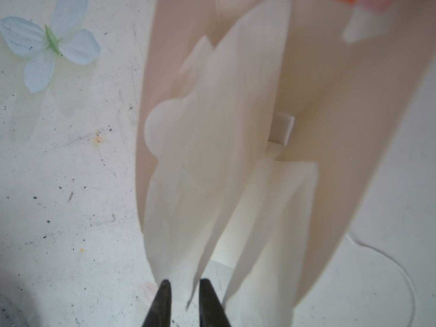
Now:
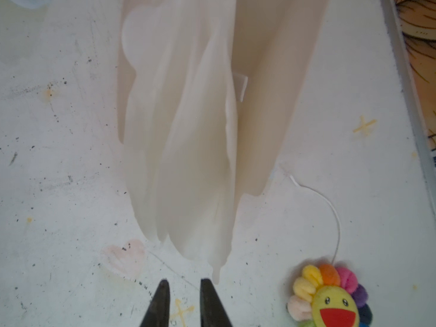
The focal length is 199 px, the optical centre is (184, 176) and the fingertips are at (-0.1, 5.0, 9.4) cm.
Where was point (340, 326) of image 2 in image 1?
out of view
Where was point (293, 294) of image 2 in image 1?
out of view
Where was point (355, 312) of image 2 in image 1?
out of view
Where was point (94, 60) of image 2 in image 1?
[134, 107]
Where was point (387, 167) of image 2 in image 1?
out of view
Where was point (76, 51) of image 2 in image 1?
[120, 100]
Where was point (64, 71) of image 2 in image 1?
[109, 119]
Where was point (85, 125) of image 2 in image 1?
[127, 168]
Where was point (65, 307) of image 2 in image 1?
out of view
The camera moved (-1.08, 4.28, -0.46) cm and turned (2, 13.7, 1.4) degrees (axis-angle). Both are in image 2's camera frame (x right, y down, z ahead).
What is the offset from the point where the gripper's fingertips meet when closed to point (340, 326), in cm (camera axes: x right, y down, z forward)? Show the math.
Match in image 1: out of view, so can't triangulate
Estimated depth ≈ 16.0 cm
Right of the camera ≈ 12.6 cm
Down from the camera ≈ 11.3 cm
From the fingertips = (right, down, depth) − fingertips = (12.6, 11.3, 16.0) − (-0.1, 5.0, 9.4) = (12.7, 6.3, 6.6) cm
Between the fingers? no
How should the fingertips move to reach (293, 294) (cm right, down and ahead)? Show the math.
Match in image 1: out of view, so can't triangulate
Estimated depth ≈ 18.0 cm
Right of the camera ≈ 9.9 cm
Down from the camera ≈ 9.9 cm
From the fingertips = (right, down, depth) − fingertips = (9.9, 9.9, 18.0) − (-0.1, 5.0, 9.4) = (10.0, 4.9, 8.6) cm
Between the fingers? no
